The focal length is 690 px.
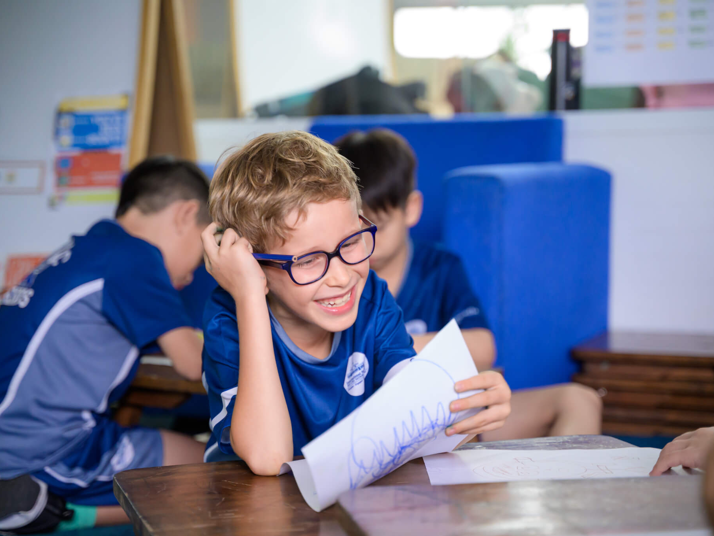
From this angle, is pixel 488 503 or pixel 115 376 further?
pixel 115 376

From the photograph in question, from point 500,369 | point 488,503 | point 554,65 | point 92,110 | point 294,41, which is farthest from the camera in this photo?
point 294,41

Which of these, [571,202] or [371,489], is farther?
[571,202]

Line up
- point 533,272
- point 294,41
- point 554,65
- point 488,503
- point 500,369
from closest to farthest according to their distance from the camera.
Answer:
point 488,503 < point 500,369 < point 533,272 < point 554,65 < point 294,41

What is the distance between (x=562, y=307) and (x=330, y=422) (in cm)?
137

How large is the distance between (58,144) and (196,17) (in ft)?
4.34

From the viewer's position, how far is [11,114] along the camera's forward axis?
219 centimetres

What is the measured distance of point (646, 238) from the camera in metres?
2.56

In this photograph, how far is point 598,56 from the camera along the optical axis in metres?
2.57

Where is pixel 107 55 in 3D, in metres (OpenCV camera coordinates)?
(-0.80, -0.69, 2.22)

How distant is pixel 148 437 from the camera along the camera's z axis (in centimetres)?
145

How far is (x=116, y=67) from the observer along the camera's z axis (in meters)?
2.22

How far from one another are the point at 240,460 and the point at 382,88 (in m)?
2.46

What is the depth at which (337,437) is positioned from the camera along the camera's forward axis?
1.77 ft

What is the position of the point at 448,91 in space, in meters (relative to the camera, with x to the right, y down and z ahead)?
(0.40, -0.76, 2.98)

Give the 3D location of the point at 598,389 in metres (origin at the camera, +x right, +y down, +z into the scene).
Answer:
(0.76, 0.38, 2.16)

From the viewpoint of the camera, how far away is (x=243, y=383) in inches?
29.3

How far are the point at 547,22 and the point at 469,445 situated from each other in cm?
241

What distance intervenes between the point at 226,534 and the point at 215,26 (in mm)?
3063

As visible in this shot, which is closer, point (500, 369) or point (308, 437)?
point (308, 437)

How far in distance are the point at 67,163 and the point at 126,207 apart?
75cm

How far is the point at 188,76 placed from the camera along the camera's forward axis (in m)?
2.21

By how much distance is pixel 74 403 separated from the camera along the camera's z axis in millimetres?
1319
